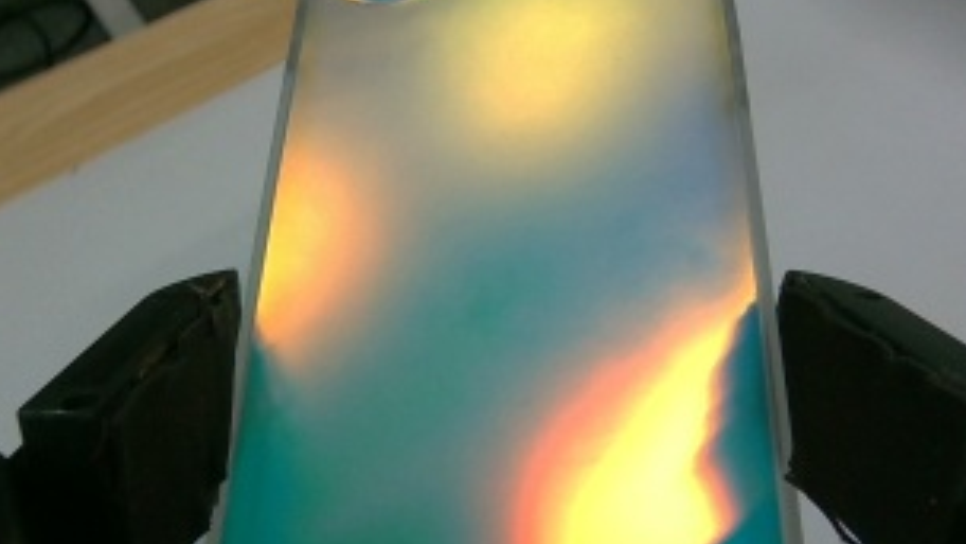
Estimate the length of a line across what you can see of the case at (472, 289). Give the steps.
True span ~ 6.0 cm
Opposite edges: (258, 289), (767, 289)
Span in the image = 767 - 258 = 509 px
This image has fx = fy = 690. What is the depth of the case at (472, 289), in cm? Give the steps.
Depth = focal length * true span / span in the image = 690 * 6.0 / 509 = 8.1 cm
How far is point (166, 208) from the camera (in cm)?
26.1
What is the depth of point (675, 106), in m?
0.090
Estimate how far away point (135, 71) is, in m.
0.333
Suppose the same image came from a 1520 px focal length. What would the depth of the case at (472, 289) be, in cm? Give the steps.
Depth = focal length * true span / span in the image = 1520 * 6.0 / 509 = 17.9 cm
